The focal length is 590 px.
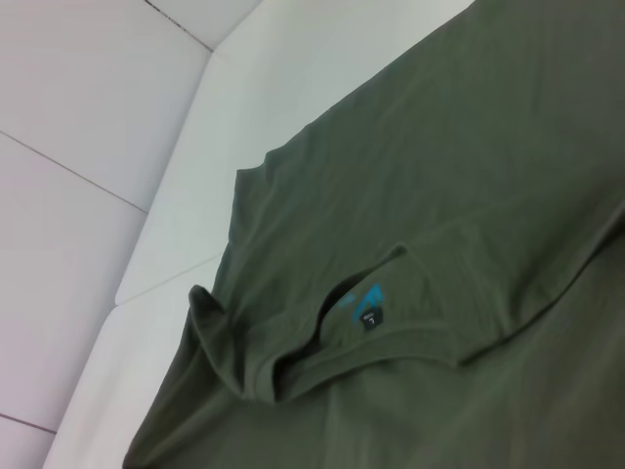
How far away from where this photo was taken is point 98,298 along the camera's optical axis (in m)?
0.96

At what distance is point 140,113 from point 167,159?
0.10m

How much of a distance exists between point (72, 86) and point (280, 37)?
380 millimetres

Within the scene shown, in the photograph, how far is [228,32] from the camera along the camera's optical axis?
119.7 cm

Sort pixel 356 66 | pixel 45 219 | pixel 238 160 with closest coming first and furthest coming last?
pixel 356 66 → pixel 238 160 → pixel 45 219

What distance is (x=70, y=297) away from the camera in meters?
0.94

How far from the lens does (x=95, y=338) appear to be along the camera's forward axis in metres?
0.94

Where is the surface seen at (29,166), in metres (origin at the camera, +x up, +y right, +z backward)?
(0.112, -0.459, -0.949)

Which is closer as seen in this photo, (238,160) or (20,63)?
(238,160)

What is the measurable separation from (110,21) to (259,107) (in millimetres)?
451

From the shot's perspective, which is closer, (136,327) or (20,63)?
(136,327)

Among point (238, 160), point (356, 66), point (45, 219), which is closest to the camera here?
point (356, 66)

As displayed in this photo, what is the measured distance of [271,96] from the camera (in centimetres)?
82.7

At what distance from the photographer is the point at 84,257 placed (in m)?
0.97

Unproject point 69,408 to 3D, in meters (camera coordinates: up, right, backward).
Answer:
(-0.246, -0.356, -0.856)

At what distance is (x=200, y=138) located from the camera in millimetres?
1014

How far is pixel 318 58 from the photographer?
29.69 inches

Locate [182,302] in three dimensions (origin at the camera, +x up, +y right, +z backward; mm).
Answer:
(-79, -166, -719)

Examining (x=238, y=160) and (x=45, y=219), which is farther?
(x=45, y=219)

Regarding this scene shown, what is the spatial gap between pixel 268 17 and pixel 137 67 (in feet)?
0.89

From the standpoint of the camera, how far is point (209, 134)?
0.98 metres

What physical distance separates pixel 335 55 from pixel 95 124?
522 millimetres

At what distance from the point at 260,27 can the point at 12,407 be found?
0.73 metres
